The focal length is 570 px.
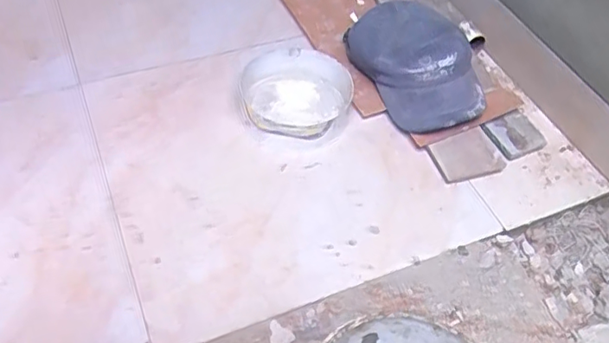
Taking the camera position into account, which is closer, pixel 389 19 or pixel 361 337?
pixel 361 337

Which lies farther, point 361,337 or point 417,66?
point 417,66

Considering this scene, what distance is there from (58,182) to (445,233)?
0.528 metres

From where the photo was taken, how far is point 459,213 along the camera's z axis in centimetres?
79.0

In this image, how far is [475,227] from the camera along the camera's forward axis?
777 millimetres

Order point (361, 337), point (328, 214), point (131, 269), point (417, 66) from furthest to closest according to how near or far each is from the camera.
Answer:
point (417, 66)
point (328, 214)
point (131, 269)
point (361, 337)

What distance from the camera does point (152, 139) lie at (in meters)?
0.831

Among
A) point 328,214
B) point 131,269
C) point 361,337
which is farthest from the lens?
point 328,214

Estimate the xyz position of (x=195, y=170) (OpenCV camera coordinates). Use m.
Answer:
(-0.156, -0.002, 0.812)

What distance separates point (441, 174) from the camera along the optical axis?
32.47 inches

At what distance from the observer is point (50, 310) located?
665mm

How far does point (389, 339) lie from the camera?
0.543 metres

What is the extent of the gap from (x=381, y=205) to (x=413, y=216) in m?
0.046

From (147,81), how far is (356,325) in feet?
1.879

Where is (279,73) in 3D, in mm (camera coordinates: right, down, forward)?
(-39, -154, 890)

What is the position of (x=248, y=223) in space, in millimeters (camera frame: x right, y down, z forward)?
(-75, 69, 761)

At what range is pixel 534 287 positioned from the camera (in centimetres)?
73.7

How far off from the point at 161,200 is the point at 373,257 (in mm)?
297

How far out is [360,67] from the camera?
0.881m

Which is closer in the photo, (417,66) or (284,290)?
(284,290)

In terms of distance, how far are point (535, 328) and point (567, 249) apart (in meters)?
0.139

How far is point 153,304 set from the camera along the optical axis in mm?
675

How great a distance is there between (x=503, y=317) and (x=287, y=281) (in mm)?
274
